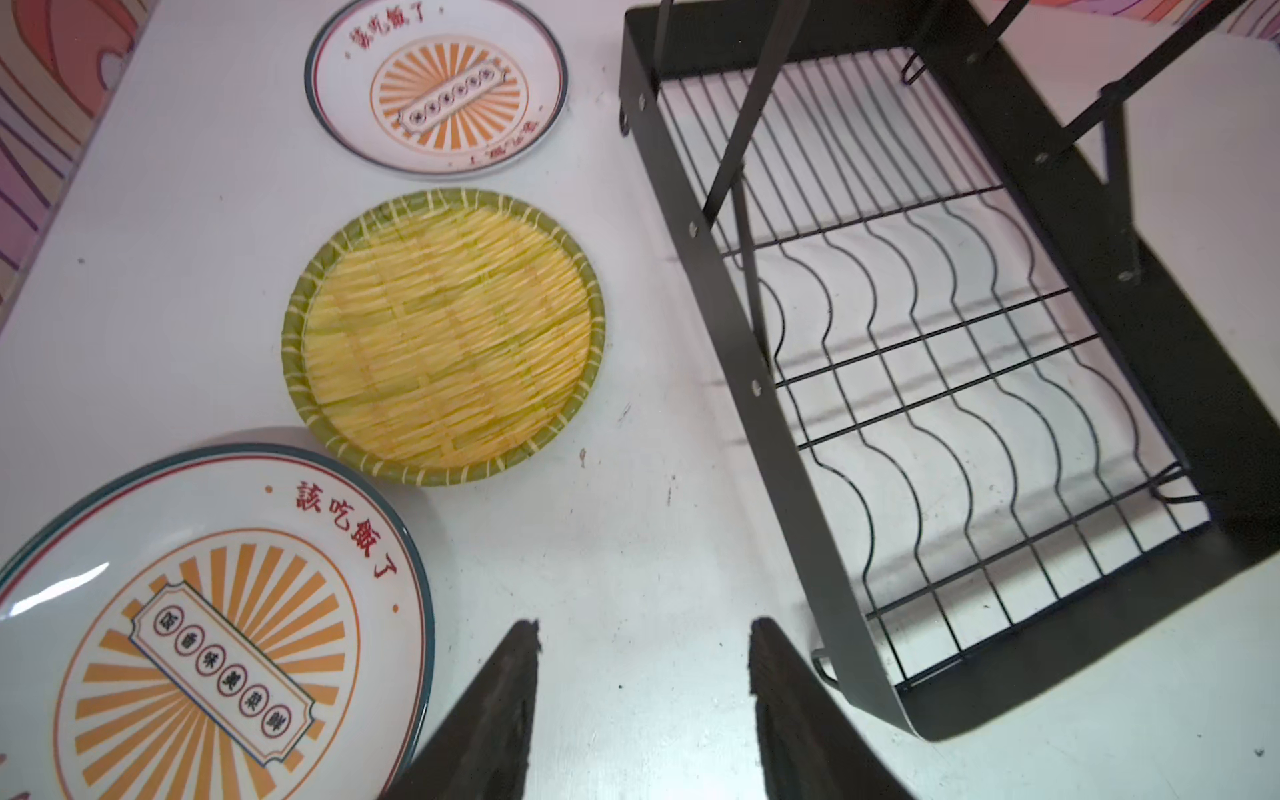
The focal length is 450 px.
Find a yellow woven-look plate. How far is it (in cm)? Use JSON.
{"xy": [442, 340], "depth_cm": 27.1}
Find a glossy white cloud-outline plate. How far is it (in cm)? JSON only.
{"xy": [437, 81], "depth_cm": 33.7}
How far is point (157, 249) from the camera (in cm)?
27.6
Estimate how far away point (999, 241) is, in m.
0.341
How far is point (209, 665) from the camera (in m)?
0.211
